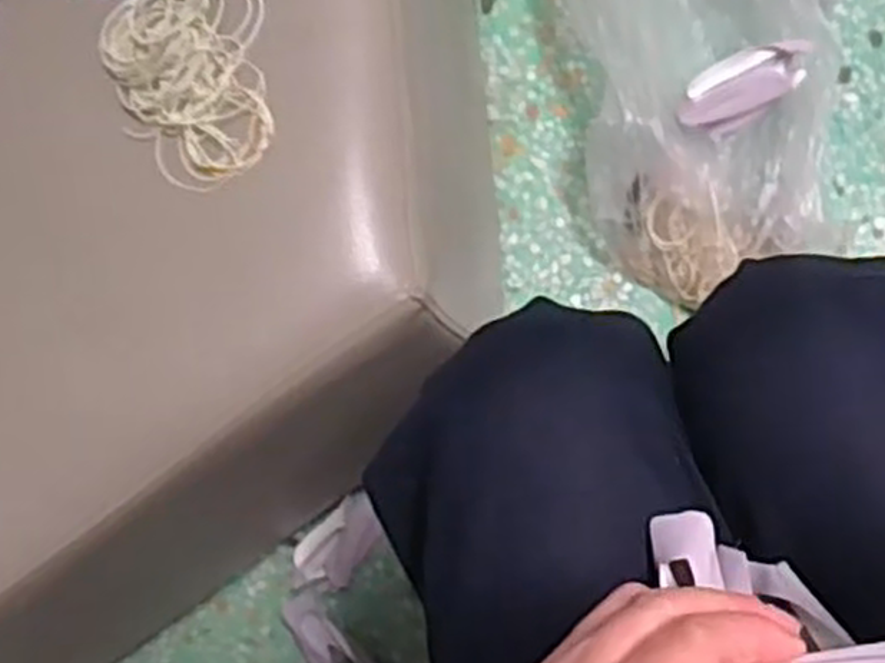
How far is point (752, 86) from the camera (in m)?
0.837
